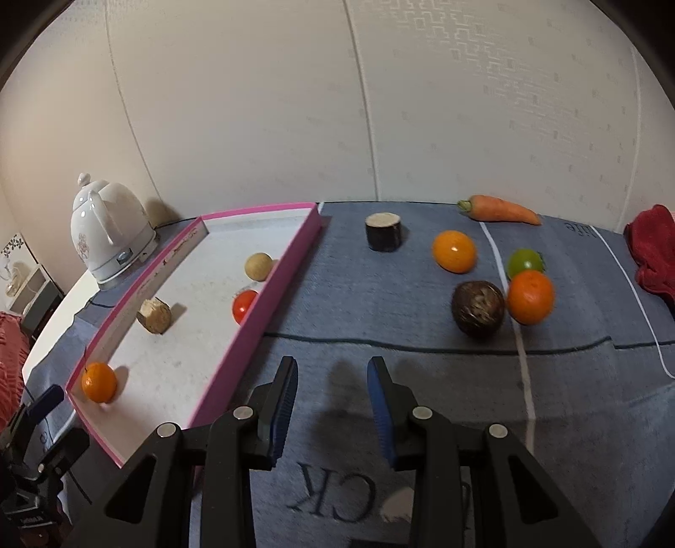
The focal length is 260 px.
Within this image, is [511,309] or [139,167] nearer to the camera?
[511,309]

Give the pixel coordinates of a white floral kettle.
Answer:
[108,236]

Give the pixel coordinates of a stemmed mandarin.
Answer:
[99,382]

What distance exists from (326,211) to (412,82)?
19.1 cm

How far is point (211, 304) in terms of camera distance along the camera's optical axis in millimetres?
229

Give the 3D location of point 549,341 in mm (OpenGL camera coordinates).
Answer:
(159, -34, -137)

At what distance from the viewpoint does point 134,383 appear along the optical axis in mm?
174

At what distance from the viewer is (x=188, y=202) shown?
15.07 inches

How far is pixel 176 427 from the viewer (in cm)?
6.3

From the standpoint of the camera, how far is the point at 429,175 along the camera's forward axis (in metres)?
0.27

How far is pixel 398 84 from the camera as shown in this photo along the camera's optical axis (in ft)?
0.66

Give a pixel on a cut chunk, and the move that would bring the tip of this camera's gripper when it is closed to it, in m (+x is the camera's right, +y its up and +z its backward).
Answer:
(154,316), offset (-0.166, 0.016, -0.071)

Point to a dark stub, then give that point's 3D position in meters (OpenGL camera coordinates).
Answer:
(383, 232), at (0.046, 0.056, -0.225)

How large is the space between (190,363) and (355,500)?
0.16 metres

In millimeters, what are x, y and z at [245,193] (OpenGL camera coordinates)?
(-130, 150, -351)

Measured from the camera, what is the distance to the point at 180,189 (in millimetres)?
367

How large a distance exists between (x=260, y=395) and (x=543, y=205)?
1.201ft

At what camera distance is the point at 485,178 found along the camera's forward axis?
0.25 meters

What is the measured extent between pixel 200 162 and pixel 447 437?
16.85 inches

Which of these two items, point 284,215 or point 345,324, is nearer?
point 345,324

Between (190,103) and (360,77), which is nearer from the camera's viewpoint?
(360,77)

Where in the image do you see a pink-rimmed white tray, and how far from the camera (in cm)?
(253, 333), 17.6 cm

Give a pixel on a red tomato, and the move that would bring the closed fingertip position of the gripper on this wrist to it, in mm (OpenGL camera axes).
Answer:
(244,306), offset (-67, 28, -57)
